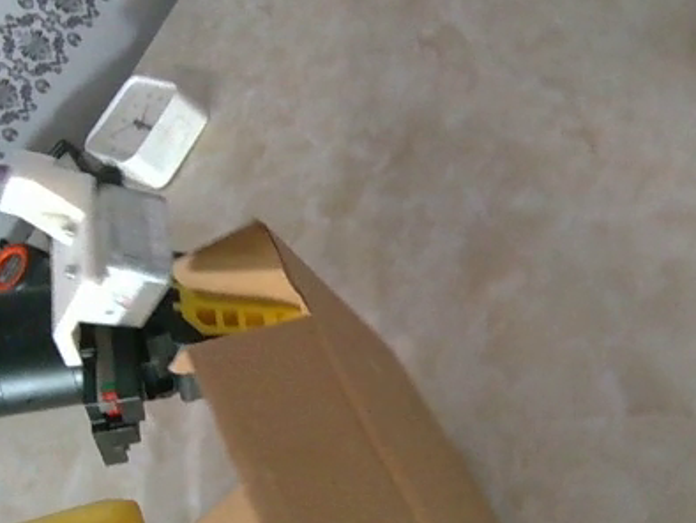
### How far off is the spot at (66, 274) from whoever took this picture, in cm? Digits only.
27.0

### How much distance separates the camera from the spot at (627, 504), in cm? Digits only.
32.2

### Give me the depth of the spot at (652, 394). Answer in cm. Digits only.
33.6

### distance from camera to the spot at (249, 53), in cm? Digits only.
64.9

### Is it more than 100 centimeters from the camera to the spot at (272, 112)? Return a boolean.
False

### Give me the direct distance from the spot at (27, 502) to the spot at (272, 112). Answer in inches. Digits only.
14.4

